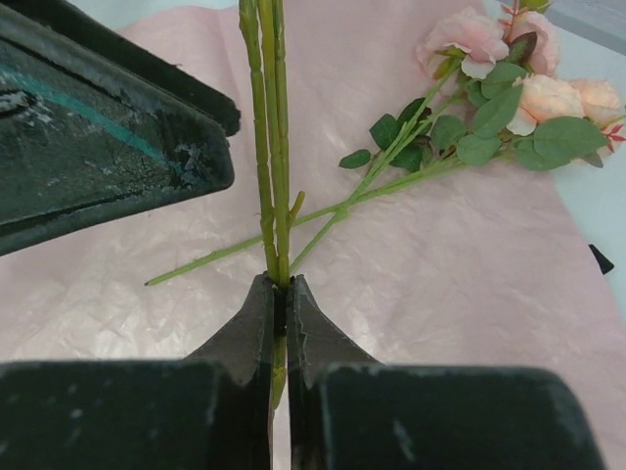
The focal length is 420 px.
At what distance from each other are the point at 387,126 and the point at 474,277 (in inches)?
6.13

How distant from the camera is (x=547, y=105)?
359 mm

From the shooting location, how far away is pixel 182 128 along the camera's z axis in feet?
0.243

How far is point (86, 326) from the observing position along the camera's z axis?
0.348 metres

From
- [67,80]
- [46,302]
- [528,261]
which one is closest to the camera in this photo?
[67,80]

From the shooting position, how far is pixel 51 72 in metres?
0.066

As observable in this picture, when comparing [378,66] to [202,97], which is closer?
[202,97]

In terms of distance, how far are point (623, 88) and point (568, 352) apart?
0.276 meters

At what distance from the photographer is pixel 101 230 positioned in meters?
0.363

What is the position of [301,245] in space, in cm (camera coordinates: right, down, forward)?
(-1.1, 0.9, 37.8)

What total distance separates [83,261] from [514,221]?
39.0 cm

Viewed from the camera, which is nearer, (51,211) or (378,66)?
(51,211)

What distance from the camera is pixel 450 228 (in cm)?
39.5

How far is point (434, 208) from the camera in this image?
39.8 cm

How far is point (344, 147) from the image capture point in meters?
0.401

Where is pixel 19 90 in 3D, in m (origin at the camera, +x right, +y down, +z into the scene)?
(-0.048, -0.024, 0.066)

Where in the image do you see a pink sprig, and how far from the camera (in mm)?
[509,87], 382 mm
